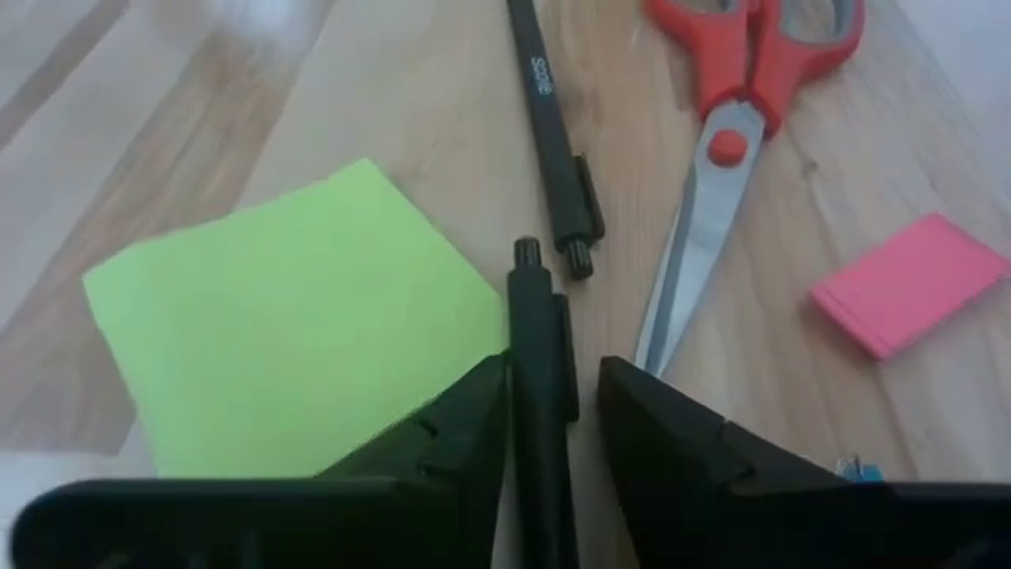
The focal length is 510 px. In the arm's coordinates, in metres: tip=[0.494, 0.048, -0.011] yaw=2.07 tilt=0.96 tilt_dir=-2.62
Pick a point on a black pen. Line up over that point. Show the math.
Black pen: at (539, 364)
Spot straight below the gripper: (558, 374)
Offset right in the picture ~ -0.004 m
Offset up in the picture ~ 0.001 m
Picture right, in the arm's axes = (cos(yaw), sin(yaw)) = (cos(2.07), sin(2.07)) = (-0.479, 0.878)
Picture up, in the arm's axes = (-sin(yaw), cos(yaw)) = (-0.878, -0.479)
Move = offset right * picture right + offset up * picture up = -0.004 * (-0.479, 0.878) + 0.001 * (-0.878, -0.479) = (0.001, -0.004) m
Goal = tip + move = (0.494, 0.048) + (0.001, -0.004) = (0.495, 0.044) m
Length of the move = sqrt(0.001**2 + (-0.004)**2) = 0.004 m
Already lined up (within 0.02 m)? 0.004 < 0.02, so yes
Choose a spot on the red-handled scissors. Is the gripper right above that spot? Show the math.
Red-handled scissors: at (743, 128)
Spot straight below the gripper: (558, 374)
Offset right in the picture ~ 0.057 m
Offset up in the picture ~ 0.076 m
Picture right, in the arm's axes = (cos(yaw), sin(yaw)) = (cos(2.07), sin(2.07)) = (-0.479, 0.878)
Picture up, in the arm's axes = (-sin(yaw), cos(yaw)) = (-0.878, -0.479)
Move = offset right * picture right + offset up * picture up = 0.057 * (-0.479, 0.878) + 0.076 * (-0.878, -0.479) = (-0.094, 0.014) m
Goal = tip + move = (0.494, 0.048) + (-0.094, 0.014) = (0.400, 0.062) m
Length of the move = sqrt((-0.094)**2 + 0.014**2) = 0.095 m
Lined up (within 0.02 m)? 0.095 >= 0.02, so no
